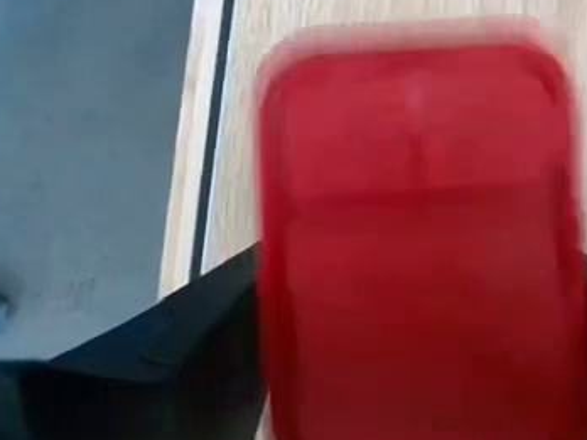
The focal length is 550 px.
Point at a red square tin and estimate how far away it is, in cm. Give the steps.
Position in the image: (420, 236)
Endpoints: (259, 254), (581, 243)
Span in the image = √((581 − 259)² + (254 − 243)²) = 322 px
Real span ≈ 4.6 cm
Distance = focal length × real span / span in the image = 550 × 4.6 / 322 = 7.9 cm
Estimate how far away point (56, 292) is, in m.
1.042
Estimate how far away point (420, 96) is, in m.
0.078
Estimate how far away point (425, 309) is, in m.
0.077
